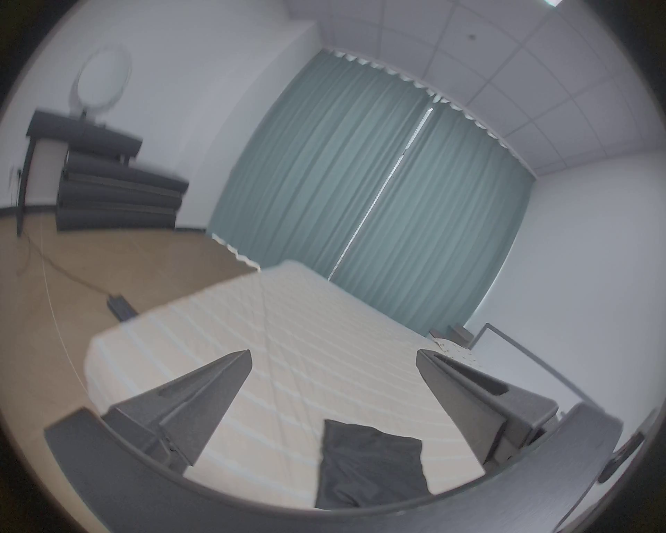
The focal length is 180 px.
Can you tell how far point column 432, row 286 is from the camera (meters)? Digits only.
1.78
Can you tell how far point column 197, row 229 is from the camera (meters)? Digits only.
1.86
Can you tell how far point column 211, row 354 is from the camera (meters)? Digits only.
0.36
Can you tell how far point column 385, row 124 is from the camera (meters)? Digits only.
1.58
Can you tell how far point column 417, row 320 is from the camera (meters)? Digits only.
1.85
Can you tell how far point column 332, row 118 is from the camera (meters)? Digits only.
1.63
